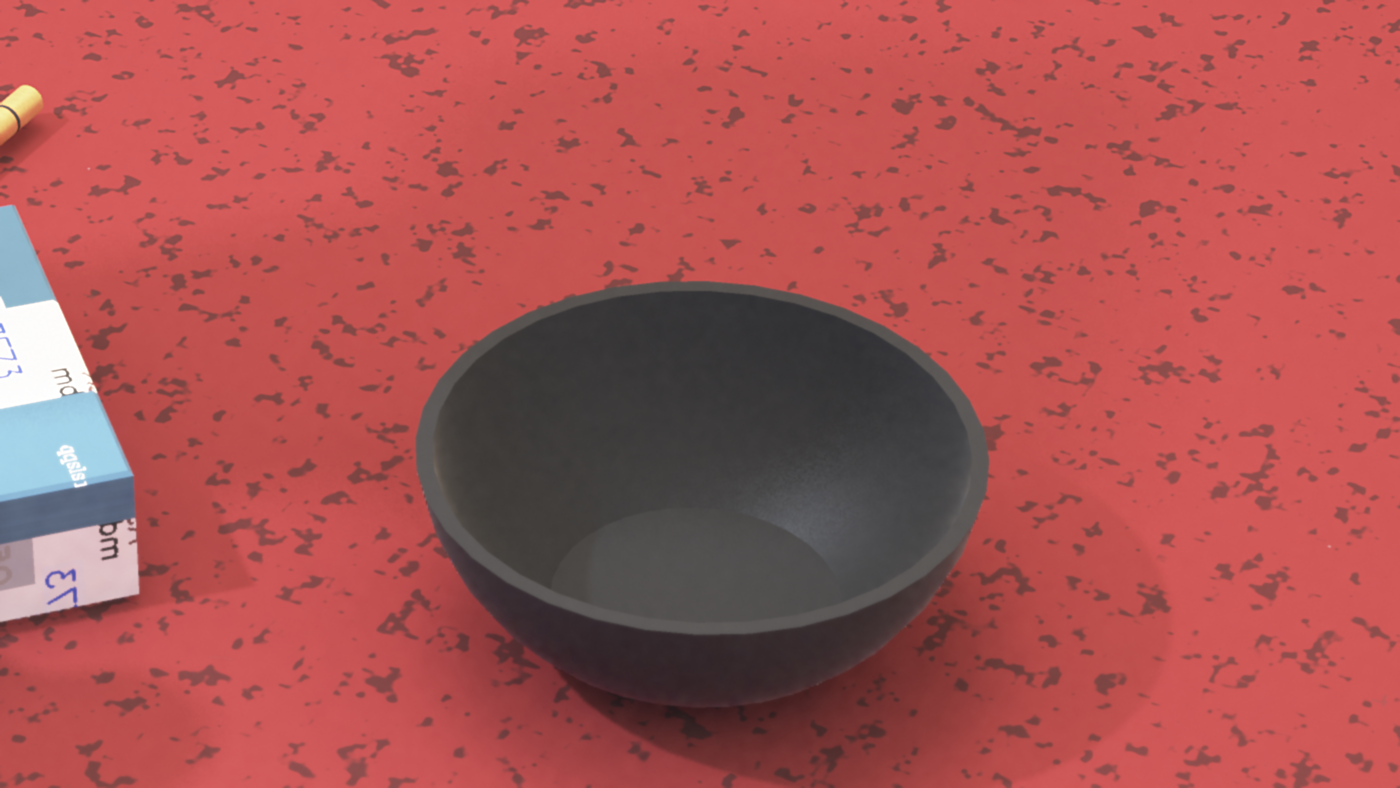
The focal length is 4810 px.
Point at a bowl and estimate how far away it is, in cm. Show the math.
Location: (700, 486)
Edge pixels: (423, 493), (985, 493)
Size in pixels = 985 - 423 = 562 px
Physical size ~ 9.6 cm
Distance = focal length * physical size / size in pixels = 4810 * 9.6 / 562 = 82.2 cm
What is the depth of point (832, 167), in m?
0.962
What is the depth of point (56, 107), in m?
0.970
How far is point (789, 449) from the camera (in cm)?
86.7
